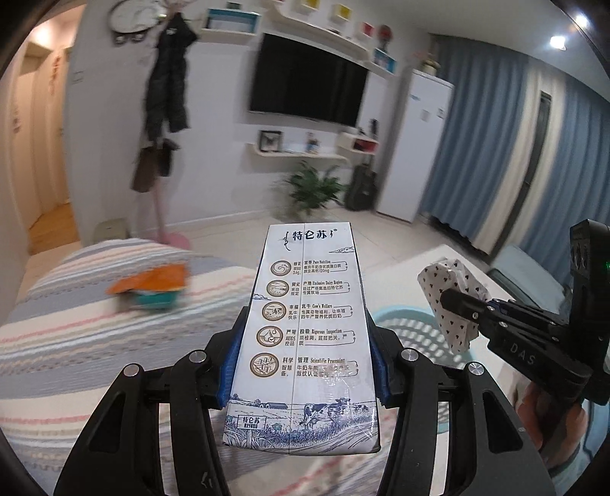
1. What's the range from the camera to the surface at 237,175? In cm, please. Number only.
167.9
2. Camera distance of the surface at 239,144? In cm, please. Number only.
154.8
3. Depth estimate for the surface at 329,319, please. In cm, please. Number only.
9.8
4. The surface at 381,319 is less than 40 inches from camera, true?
Yes.
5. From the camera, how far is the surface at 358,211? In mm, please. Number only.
2508
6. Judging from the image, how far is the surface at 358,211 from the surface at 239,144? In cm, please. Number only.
147.2
